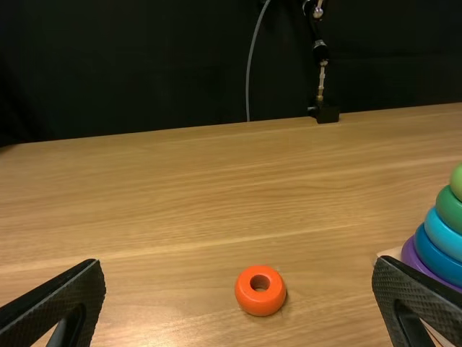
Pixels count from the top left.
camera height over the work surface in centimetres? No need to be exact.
~22 centimeters.
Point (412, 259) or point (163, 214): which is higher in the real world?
Point (412, 259).
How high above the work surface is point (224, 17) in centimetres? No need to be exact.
~20 centimeters.
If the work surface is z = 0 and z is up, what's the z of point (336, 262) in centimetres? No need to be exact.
~0 centimeters.
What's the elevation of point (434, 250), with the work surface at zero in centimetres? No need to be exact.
~6 centimeters.
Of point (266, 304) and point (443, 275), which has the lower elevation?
Point (266, 304).
